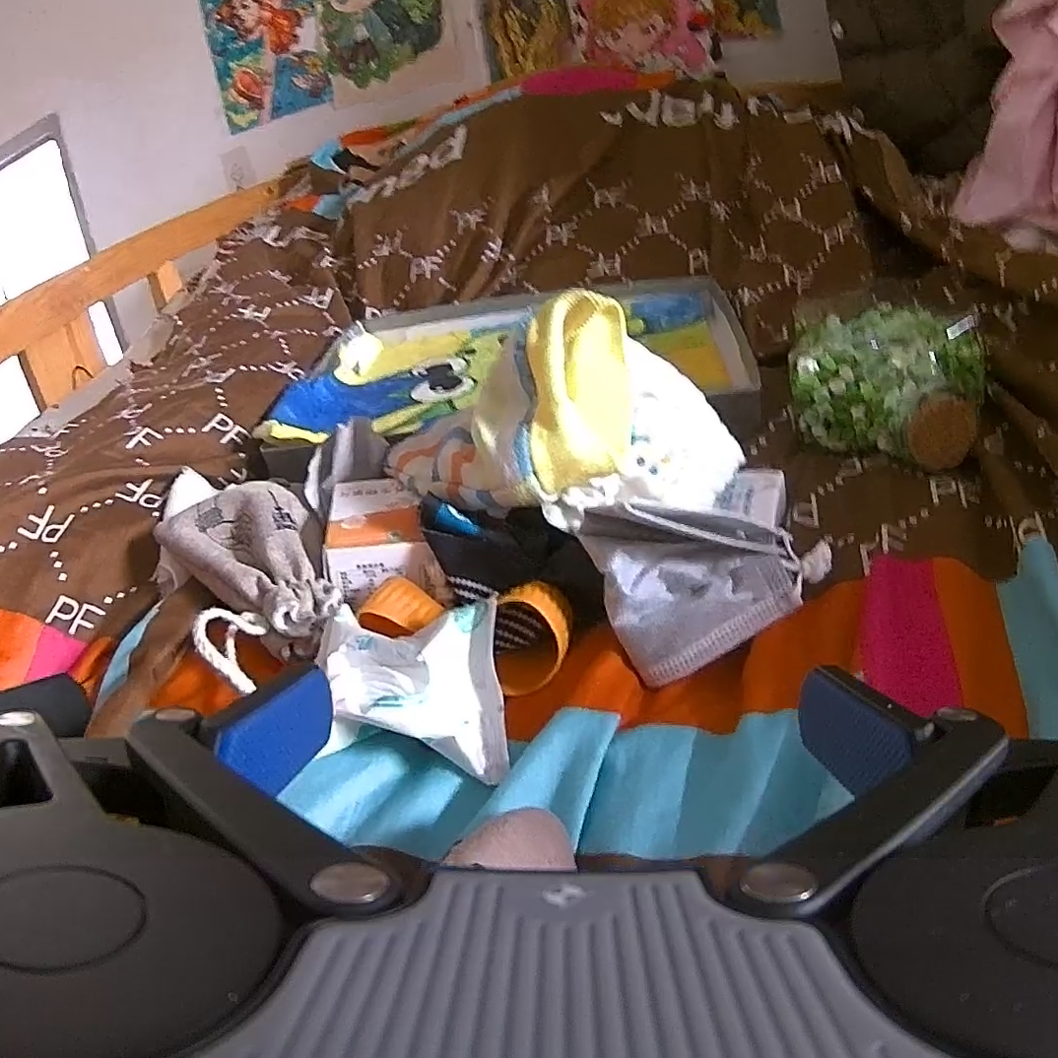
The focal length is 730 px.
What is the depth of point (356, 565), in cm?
35.8
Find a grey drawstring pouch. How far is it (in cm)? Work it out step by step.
Position in the image: (691, 581)
Endpoints: (606, 605), (788, 535)
Span in pixels = √((788 − 606)² + (605 − 535)²) = 195 px
Actual span ≈ 9.0 cm
Depth = focal length × actual span / span in pixels = 730 × 9.0 / 195 = 33.7 cm
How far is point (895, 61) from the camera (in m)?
0.762
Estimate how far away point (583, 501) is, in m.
0.362
